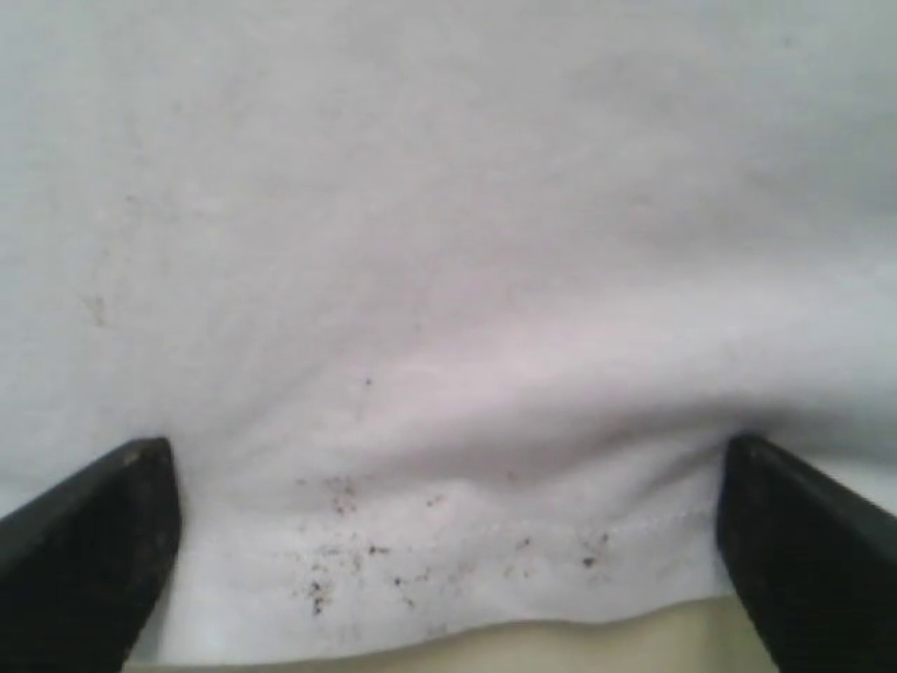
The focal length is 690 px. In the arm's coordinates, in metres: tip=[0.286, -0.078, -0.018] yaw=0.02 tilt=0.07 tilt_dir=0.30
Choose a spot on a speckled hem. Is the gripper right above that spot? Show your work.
Speckled hem: at (449, 548)
Going straight down, the gripper lands at: (455, 489)
Gap right in the image ≈ -0.001 m
Gap up in the image ≈ -0.009 m
Image right, in the arm's axes = (cos(yaw), sin(yaw)) = (cos(0.02), sin(0.02)) = (1.000, 0.020)
Image up, in the arm's axes = (-sin(yaw), cos(yaw)) = (-0.020, 1.000)
Move = gap right × image right + gap up × image up = -0.001 × (1.000, 0.020) + (-0.009) × (-0.020, 1.000) = (-0.001, -0.009) m
New position = tip + move = (0.286, -0.078) + (-0.001, -0.009) = (0.285, -0.087) m
Length of the move = √((-0.001)² + (-0.009)²) = 0.009 m
Lined up (within 0.02 m)? 0.009 < 0.02, so yes
